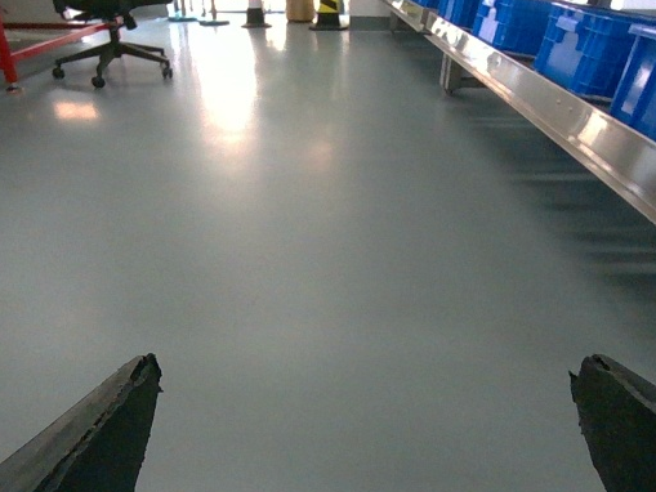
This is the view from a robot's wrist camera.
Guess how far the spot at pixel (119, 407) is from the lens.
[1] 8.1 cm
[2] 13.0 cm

1

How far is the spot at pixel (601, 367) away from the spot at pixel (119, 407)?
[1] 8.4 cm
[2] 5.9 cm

1

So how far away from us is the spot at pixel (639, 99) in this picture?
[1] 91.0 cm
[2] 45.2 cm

1

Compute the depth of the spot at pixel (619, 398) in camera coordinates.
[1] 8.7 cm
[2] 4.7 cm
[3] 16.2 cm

1

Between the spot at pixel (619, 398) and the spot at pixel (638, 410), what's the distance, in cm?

0.4 cm.

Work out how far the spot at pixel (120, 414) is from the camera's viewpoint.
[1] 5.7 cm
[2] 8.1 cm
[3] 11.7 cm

2

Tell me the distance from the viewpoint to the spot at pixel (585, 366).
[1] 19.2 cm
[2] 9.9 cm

2

